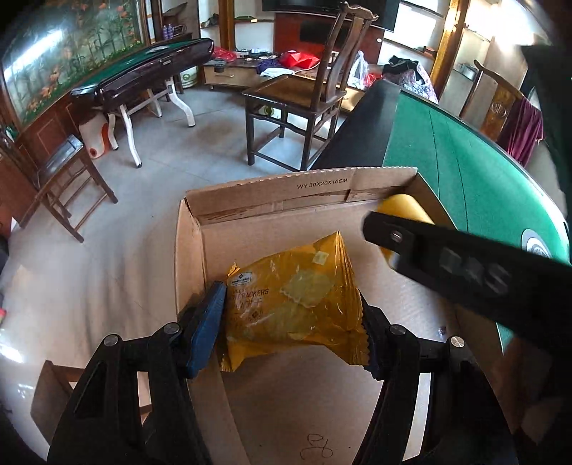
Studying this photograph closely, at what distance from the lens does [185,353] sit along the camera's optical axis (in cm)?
6.4

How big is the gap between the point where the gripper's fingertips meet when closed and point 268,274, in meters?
0.031

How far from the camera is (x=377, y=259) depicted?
0.156m

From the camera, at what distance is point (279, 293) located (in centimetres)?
9.6

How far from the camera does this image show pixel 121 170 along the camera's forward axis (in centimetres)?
131.0

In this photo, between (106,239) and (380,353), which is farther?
(106,239)

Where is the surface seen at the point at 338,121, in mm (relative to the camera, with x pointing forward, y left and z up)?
(1515, -428, 879)

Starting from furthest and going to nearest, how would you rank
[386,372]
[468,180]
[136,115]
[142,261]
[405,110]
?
[136,115]
[142,261]
[405,110]
[468,180]
[386,372]

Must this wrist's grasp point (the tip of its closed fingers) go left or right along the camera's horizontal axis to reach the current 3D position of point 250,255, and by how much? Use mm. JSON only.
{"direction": "left", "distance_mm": 22}

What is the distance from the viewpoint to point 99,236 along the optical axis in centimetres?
100.6

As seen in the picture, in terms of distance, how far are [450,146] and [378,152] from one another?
209mm

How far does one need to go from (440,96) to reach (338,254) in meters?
2.246

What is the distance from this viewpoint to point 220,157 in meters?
1.369

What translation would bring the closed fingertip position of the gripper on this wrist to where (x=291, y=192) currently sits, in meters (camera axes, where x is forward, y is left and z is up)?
(0.026, -0.006, 0.065)

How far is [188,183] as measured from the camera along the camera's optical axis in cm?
124.0

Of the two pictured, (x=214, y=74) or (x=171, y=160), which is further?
(x=214, y=74)

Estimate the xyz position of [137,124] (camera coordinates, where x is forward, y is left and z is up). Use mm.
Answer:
(1662, 1472, 1116)

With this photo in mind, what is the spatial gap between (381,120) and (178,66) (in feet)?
4.455

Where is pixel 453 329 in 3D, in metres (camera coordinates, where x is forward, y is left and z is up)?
(0.130, -0.142, -0.079)

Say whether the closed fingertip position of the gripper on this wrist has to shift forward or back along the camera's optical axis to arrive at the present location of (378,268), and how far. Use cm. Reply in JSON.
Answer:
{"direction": "forward", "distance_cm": 2.2}

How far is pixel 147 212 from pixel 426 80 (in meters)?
2.172

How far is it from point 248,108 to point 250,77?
111.8 centimetres

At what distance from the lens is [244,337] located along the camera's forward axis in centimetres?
9.4

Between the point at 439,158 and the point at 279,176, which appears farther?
the point at 439,158

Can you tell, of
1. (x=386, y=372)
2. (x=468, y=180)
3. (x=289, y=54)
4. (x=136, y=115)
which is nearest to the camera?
(x=386, y=372)

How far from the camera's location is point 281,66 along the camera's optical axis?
1587 mm

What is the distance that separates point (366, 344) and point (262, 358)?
0.072 metres
